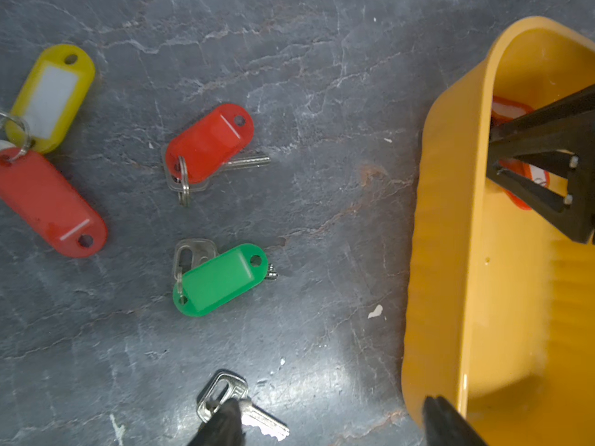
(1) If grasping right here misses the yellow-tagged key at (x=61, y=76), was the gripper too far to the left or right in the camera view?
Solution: right
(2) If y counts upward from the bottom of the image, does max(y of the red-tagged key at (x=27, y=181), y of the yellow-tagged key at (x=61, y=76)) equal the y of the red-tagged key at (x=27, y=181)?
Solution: no
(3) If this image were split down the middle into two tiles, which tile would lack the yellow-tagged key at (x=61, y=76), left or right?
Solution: right
